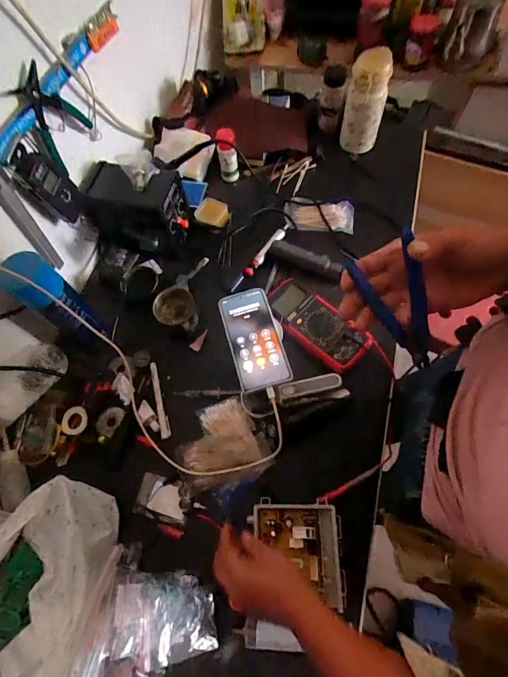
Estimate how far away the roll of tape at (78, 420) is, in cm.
56.5
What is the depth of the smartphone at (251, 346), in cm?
54.8
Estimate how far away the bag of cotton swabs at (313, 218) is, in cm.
71.5
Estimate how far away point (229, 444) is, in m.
0.53
